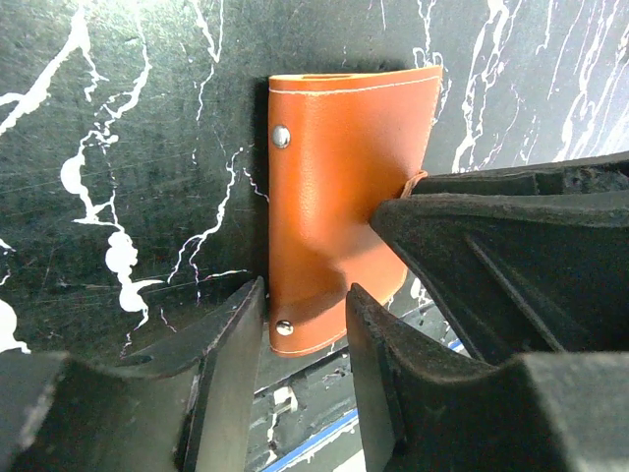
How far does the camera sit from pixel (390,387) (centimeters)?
7.0
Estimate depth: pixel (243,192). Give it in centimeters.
12.7
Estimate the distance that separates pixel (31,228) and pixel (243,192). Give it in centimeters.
5.9
